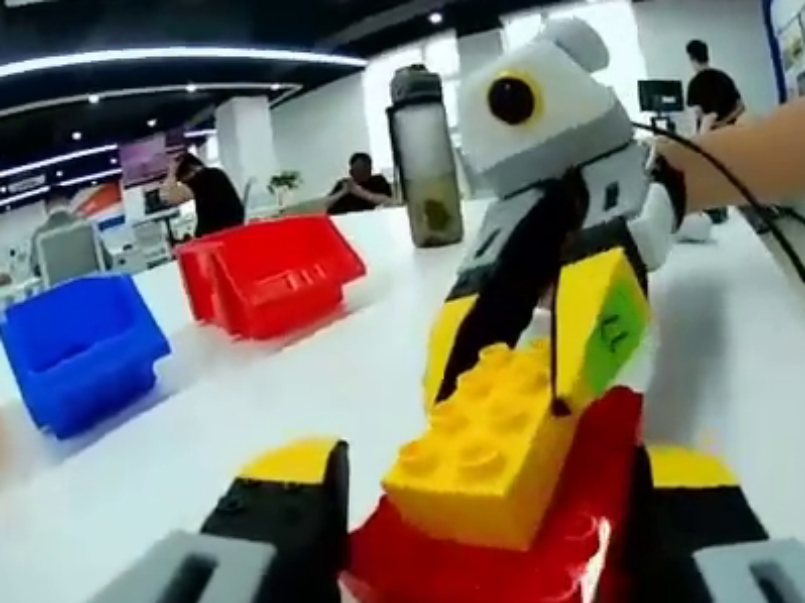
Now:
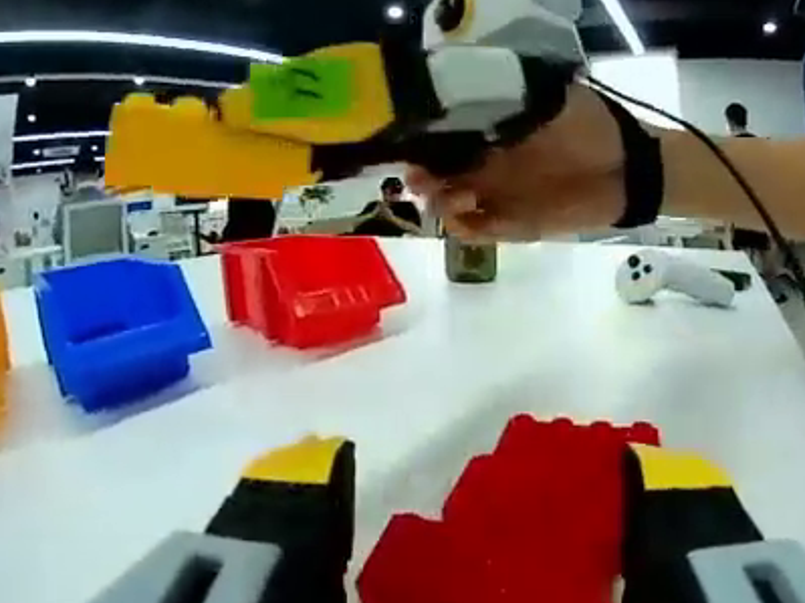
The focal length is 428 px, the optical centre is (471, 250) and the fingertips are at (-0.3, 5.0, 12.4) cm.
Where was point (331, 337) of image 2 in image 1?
[293, 322]
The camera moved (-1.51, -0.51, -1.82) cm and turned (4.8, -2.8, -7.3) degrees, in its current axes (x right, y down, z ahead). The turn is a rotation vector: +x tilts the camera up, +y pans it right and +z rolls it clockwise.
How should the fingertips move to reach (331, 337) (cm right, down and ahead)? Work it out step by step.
Same point in image 1: (293, 322)
Lens distortion: too large to triangulate
Depth by eye ≈ 32.9 cm
Right of the camera ≈ -11.3 cm
Down from the camera ≈ 7.1 cm
Offset = (right, down, depth) - fingertips = (-11.3, 7.1, 32.9) - (-0.3, 5.0, 12.4) = (-11.0, 2.1, 20.5) cm
Would closing now pinch that exact spot? no
